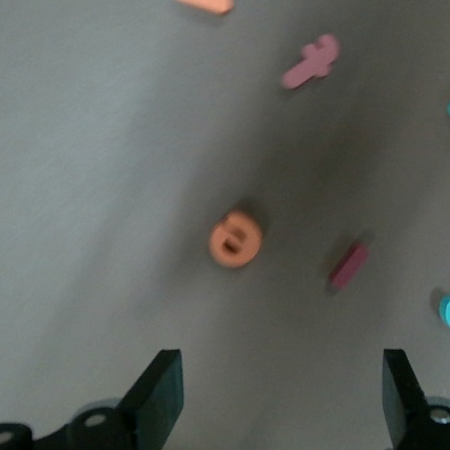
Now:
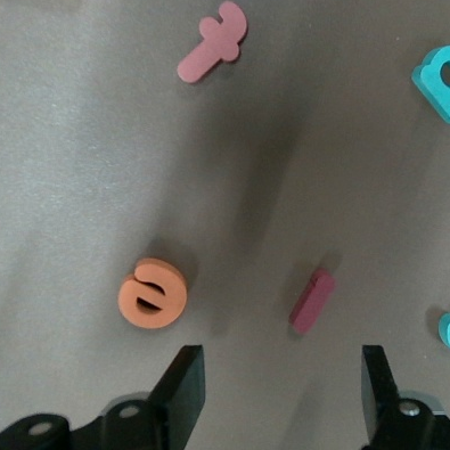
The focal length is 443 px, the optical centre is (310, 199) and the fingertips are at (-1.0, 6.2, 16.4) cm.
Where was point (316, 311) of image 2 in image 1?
[350, 274]
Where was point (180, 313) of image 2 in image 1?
[251, 259]
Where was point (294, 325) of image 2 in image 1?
[331, 284]
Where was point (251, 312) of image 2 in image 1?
[300, 267]
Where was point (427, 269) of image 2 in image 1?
[437, 257]
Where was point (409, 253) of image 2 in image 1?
[426, 242]
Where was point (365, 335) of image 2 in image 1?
[382, 301]
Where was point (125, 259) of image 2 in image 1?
[220, 208]
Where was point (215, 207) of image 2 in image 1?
[291, 183]
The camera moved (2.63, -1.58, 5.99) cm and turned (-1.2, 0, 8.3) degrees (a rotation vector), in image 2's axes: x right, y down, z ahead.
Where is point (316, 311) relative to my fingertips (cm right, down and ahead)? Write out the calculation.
In image 1: (350, 274)
Lens distortion: small
Without the rotation = (350, 274) rotated by (1.2, 0, -8.3) degrees = (360, 258)
Disparity in y = 258 - 311 = -53 px
Pixels from centre = 258 - 199 = 59 px
Depth = (focal length * move down - pixels from centre * move ahead) / disparity = (443 * (-1.58) - 59 * 5.99) / (-53) = (-699.94 - 353.41) / (-53) = -1053.35 / (-53) = 19.9 cm
Right of the camera = (x - centre x) * depth / focal length = (316 - 310) * 19.9 / 443 = 0.3 cm
Down from the camera = (y - centre y) * depth / focal length = (311 - 199) * 19.9 / 443 = 5.0 cm
Offset = (right, down, depth) - fingertips = (0.3, 5.0, 19.9) - (-1.0, 6.2, 16.4) = (1.3, -1.2, 3.5) cm
Between the fingers? no
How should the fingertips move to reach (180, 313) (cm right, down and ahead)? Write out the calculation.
In image 1: (251, 259)
Lens distortion: small
Without the rotation = (251, 259) rotated by (1.2, 0, -8.3) degrees = (260, 257)
Disparity in x = 260 - 180 = 80 px
Pixels from centre = 260 - 310 = -50 px
Depth = (focal length * move right - pixels from centre * move ahead) / disparity = (443 * 2.63 - (-50) * 5.99) / 80 = (1165.09 - (-299.5)) / 80 = 1464.59 / 80 = 18.3 cm
Right of the camera = (x - centre x) * depth / focal length = (180 - 310) * 18.3 / 443 = -5.4 cm
Down from the camera = (y - centre y) * depth / focal length = (313 - 199) * 18.3 / 443 = 4.7 cm
Offset = (right, down, depth) - fingertips = (-5.4, 4.7, 18.3) - (-1.0, 6.2, 16.4) = (-4.4, -1.5, 1.9) cm
Between the fingers? no
